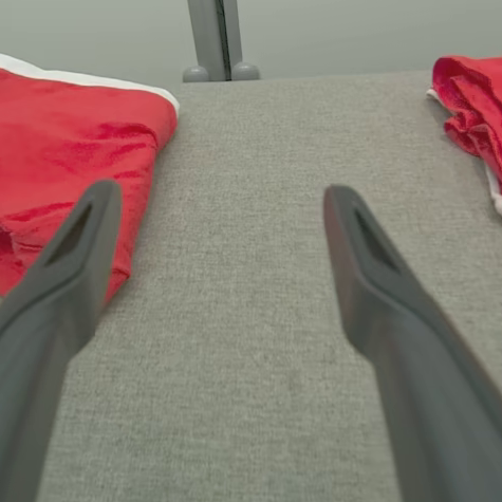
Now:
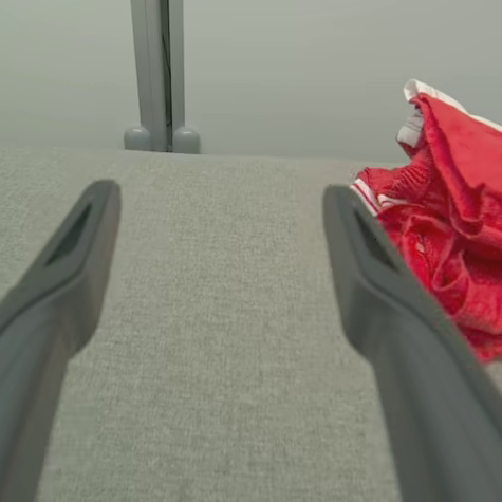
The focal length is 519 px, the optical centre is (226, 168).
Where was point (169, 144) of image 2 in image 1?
[229, 79]
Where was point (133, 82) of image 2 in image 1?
[187, 22]
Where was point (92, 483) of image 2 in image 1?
[199, 377]
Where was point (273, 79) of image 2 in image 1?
[330, 2]
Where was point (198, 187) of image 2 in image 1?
[267, 108]
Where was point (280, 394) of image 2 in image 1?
hidden
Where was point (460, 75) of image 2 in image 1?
out of view
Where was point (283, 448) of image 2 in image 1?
hidden
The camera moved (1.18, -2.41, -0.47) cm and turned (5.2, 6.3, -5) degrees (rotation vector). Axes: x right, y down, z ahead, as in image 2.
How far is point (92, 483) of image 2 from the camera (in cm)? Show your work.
Same point in image 1: (199, 377)
Lens distortion: too large to triangulate
Estimated depth ~ 20.2 cm
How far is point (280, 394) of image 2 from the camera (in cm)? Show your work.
Same point in image 1: hidden, so can't triangulate
Estimated depth ~ 23.9 cm
